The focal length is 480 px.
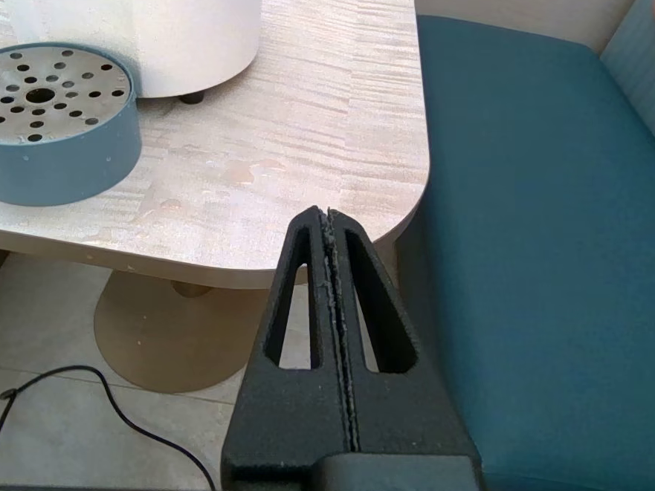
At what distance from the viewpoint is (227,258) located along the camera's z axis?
0.927ft

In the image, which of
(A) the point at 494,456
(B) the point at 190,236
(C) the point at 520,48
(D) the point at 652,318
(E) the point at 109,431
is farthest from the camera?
(C) the point at 520,48

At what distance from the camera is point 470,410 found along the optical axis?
55.9 centimetres

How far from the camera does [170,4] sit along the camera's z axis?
1.048ft

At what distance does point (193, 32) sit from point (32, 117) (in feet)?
0.431

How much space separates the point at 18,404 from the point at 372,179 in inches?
34.01

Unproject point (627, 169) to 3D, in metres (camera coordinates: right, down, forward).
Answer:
(0.518, -0.132, 0.885)

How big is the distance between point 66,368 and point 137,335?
0.149 m

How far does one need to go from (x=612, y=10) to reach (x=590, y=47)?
0.096 metres

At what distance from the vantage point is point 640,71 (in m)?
1.074

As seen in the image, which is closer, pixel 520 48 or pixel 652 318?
pixel 652 318

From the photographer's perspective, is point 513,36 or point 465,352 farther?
point 513,36

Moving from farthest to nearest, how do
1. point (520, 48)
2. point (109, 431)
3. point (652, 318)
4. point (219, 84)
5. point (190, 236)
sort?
point (520, 48) > point (109, 431) > point (652, 318) > point (219, 84) > point (190, 236)

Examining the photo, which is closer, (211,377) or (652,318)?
(652,318)

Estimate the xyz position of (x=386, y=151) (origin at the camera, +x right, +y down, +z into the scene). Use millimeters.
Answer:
(43, -71, 368)

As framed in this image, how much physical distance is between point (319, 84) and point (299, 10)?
0.152 meters

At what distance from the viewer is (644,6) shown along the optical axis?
1.081 m

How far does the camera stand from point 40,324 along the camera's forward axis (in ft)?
3.124

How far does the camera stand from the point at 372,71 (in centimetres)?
44.4

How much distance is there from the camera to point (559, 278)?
69.5 centimetres

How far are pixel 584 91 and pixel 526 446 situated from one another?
2.649 feet

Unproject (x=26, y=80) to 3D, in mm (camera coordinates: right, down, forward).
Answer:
(-203, -111, 302)

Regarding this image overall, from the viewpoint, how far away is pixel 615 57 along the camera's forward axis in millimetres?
1161
